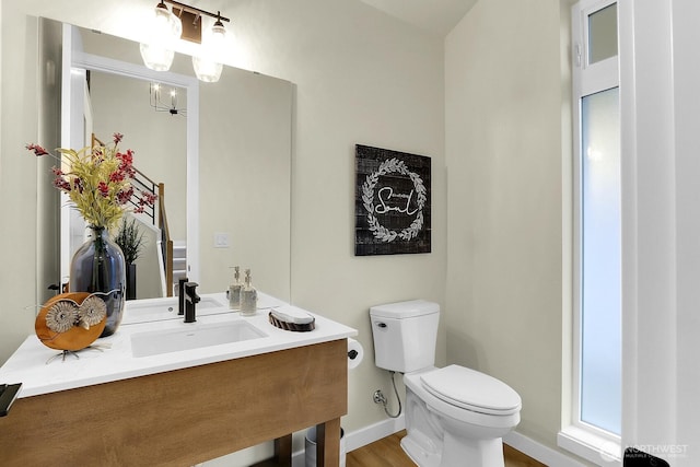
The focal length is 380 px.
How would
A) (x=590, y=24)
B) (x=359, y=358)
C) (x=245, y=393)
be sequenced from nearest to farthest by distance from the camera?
(x=245, y=393) → (x=359, y=358) → (x=590, y=24)

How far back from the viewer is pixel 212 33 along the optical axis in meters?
1.64

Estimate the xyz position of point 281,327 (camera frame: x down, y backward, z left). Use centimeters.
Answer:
(36, -143, 26)

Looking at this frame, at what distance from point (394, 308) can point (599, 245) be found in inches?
44.2

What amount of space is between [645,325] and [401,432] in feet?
7.34

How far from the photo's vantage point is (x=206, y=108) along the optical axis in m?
1.69

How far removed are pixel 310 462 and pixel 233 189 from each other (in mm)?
1341

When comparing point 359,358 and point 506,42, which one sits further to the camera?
point 506,42

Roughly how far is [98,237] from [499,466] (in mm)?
1941

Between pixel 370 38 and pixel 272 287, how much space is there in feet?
5.03

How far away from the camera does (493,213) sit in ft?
7.63

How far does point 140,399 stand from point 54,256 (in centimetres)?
71

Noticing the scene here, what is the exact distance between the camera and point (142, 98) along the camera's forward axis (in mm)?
1541

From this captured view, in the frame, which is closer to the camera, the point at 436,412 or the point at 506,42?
the point at 436,412

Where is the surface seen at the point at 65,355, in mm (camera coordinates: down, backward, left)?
(356, -1095, 827)

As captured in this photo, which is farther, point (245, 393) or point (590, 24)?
point (590, 24)

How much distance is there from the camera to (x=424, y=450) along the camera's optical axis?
2000 millimetres

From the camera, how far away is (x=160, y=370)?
104cm

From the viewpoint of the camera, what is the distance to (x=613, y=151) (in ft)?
6.24

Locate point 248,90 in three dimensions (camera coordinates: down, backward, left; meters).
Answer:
(-0.68, -1.78, 0.48)

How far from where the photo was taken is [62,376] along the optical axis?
0.97 meters

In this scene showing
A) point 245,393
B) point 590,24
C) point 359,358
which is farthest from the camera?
point 590,24

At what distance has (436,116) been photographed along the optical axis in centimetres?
256
